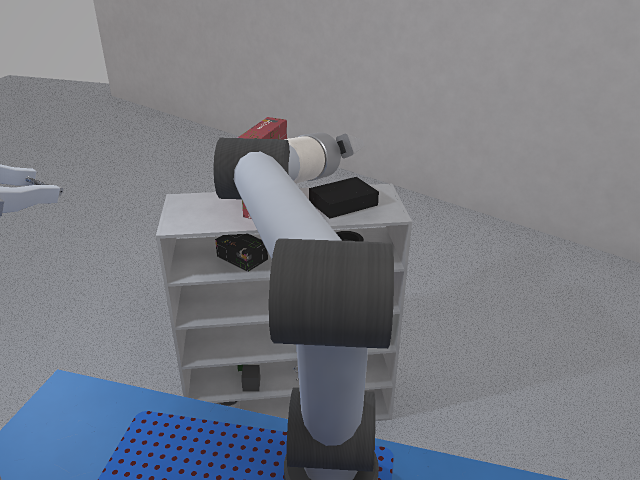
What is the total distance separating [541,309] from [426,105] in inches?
51.84

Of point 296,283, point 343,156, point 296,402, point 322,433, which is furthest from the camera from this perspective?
point 343,156

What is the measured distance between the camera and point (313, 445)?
584mm

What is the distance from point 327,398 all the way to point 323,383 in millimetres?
26

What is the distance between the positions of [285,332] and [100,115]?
15.359 feet

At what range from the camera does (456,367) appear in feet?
6.976

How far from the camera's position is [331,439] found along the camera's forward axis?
0.573 m

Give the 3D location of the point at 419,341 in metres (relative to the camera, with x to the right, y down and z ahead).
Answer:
(0.400, 0.408, 2.252)

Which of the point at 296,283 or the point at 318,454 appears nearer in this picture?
the point at 296,283

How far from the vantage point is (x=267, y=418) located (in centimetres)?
75.6

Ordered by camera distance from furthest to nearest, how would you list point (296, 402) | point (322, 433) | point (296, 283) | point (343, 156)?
1. point (343, 156)
2. point (296, 402)
3. point (322, 433)
4. point (296, 283)

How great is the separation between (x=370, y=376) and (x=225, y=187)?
1.265m

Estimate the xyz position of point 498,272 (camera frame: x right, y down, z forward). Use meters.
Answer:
(0.853, 0.155, 2.674)

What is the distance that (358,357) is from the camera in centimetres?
47.9

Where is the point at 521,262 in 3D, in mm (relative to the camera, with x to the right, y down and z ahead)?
(990, 111, 2749)

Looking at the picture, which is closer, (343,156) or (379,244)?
(379,244)

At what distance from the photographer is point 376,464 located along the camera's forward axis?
65.5 centimetres

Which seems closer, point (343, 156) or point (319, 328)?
point (319, 328)

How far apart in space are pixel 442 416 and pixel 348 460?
144.2 centimetres

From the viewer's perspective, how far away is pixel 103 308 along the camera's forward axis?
95.54 inches

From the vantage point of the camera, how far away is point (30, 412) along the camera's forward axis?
76.4cm

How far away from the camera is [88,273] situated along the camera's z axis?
8.709ft

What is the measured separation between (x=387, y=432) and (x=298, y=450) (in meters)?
1.367
